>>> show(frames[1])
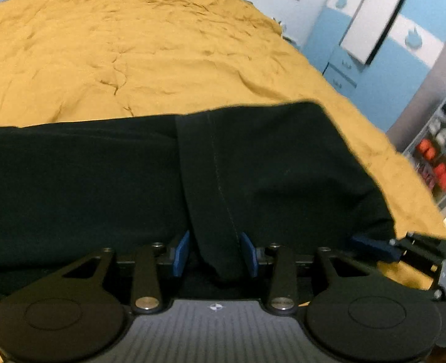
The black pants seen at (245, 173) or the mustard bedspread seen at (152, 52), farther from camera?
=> Farther: the mustard bedspread
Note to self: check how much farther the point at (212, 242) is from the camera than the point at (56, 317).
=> By about 10.1 cm.
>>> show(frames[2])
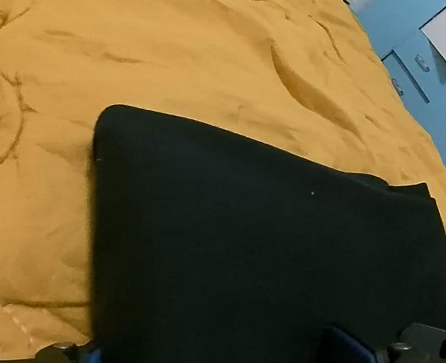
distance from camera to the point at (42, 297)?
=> That's 11.0 cm.
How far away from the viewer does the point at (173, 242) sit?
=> I'd say 13.1 cm.
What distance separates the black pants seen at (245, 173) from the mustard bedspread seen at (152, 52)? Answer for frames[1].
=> It comes to 34.2 cm.
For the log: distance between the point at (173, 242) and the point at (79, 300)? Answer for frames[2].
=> That's roughly 3.8 cm.
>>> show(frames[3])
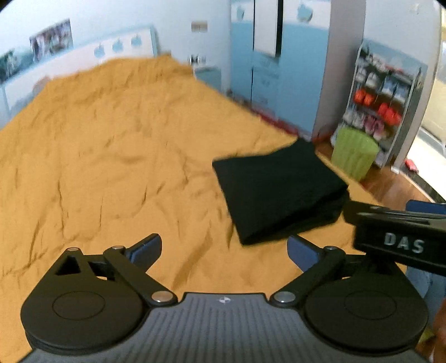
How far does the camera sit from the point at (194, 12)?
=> Depth: 143.7 cm.
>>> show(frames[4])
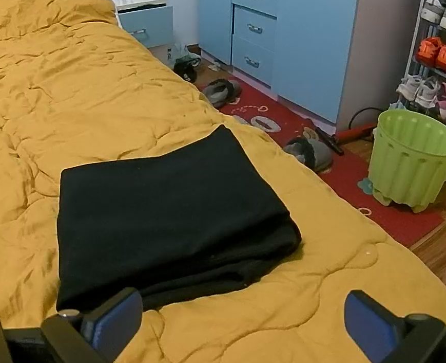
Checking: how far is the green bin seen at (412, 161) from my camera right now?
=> The depth is 105.6 cm.
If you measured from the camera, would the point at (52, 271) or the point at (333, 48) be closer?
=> Looks like the point at (52, 271).
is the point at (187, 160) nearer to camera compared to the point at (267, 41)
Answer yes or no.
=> yes
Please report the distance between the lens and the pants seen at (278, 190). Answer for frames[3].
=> Looks like 33.3 cm.
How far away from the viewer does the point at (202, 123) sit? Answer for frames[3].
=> 63.5 cm from the camera.
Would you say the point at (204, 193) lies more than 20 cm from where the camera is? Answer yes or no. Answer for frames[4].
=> yes
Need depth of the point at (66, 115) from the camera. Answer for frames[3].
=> About 85.5 cm from the camera.
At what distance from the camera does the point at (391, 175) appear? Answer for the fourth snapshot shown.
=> Maybe 112.9 cm.
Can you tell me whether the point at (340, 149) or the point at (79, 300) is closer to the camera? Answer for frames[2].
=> The point at (79, 300) is in front.
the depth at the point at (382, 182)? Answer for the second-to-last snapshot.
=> The camera is 118.9 cm from the point at (382, 182).
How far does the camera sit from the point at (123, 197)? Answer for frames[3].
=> Somewhere near 39.7 cm.
